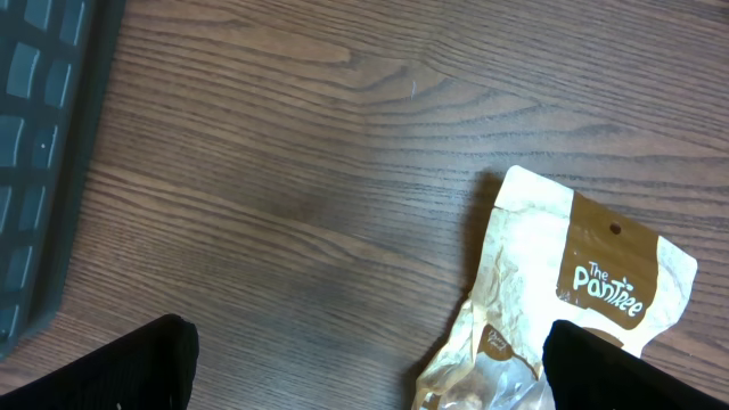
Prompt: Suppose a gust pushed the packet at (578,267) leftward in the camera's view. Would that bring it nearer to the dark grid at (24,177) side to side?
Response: yes

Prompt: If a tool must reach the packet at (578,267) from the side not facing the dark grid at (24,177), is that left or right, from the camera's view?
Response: right

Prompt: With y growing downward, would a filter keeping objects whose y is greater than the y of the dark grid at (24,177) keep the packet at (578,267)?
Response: yes

